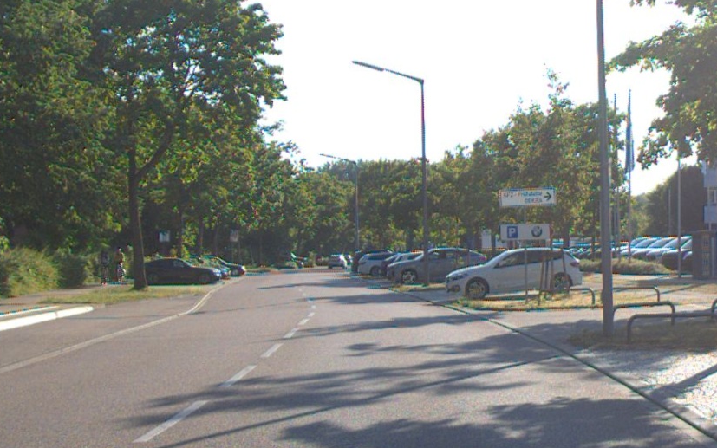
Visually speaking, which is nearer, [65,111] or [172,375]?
[172,375]

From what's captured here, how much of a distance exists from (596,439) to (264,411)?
3.70m

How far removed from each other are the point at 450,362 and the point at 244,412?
6.07 meters

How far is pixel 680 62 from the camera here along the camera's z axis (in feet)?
68.8

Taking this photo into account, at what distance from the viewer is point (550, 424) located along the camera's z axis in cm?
1206

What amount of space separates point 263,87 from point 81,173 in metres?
14.3

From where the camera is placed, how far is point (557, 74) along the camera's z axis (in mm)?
39511

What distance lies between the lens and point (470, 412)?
13.2m

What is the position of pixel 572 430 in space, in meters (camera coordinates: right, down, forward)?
(1.81, 1.67, 11.76)

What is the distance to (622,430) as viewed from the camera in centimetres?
1168

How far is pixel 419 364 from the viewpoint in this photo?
1898 centimetres

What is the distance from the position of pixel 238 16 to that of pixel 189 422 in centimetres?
4814

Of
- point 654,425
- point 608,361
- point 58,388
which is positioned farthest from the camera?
point 608,361

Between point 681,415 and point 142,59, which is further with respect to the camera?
point 142,59

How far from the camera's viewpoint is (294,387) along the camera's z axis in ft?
51.7

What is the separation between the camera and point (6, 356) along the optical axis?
23.4 meters

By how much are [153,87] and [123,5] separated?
341 cm

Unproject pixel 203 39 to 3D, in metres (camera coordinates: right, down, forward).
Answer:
(-6.88, -7.85, 63.73)

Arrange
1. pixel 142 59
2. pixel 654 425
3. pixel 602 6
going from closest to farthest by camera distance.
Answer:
pixel 654 425 → pixel 602 6 → pixel 142 59

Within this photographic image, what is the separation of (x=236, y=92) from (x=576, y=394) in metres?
49.2

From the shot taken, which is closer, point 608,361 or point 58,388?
point 58,388

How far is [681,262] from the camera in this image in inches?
2278

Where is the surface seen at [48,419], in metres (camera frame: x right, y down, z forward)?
(-2.91, 1.78, 13.70)
